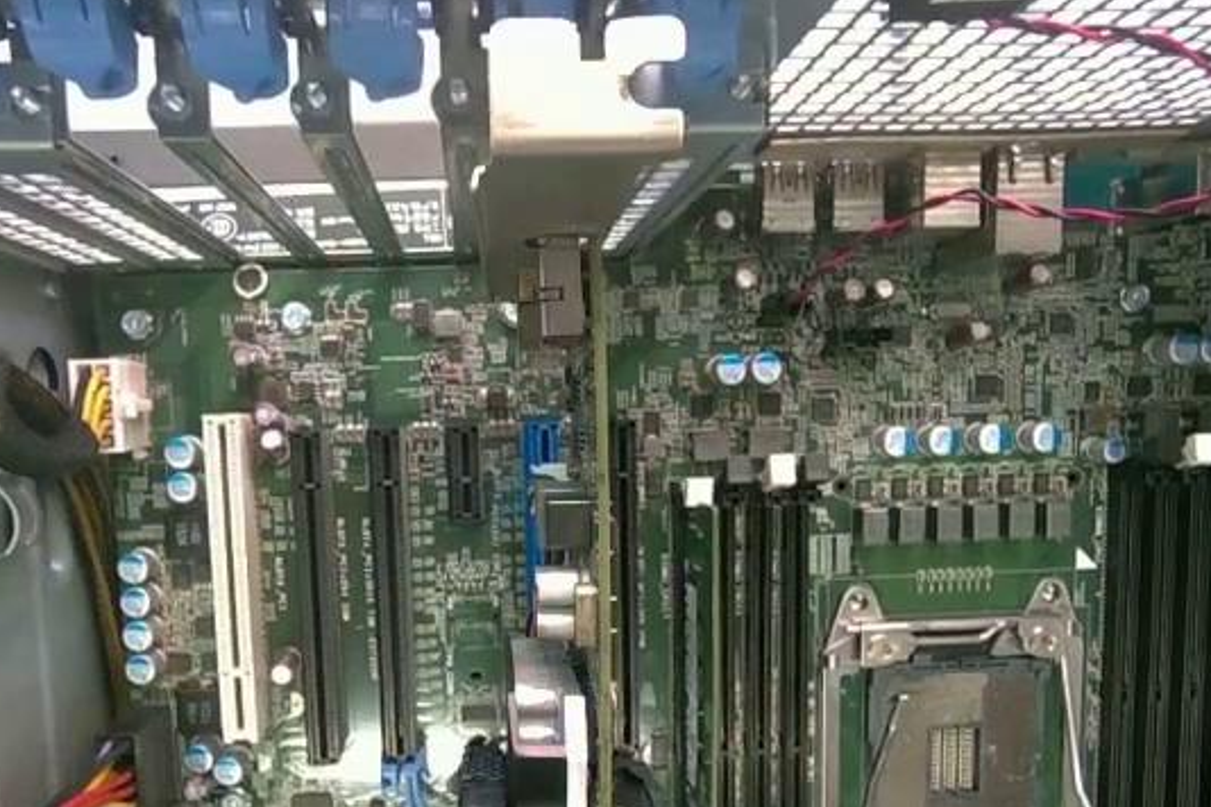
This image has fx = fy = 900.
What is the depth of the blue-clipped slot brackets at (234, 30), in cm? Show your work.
Actual size ≈ 1.2 cm
Edges: (187, 41), (280, 21)
Size in the image = sqrt((280 - 187)^2 + (41 - 21)^2) = 95 px
Distance from the camera = focal length * actual size / size in the image = 900 * 1.2 / 95 = 11.4 cm
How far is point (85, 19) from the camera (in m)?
0.11
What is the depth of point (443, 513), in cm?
24.3
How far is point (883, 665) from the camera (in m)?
0.25
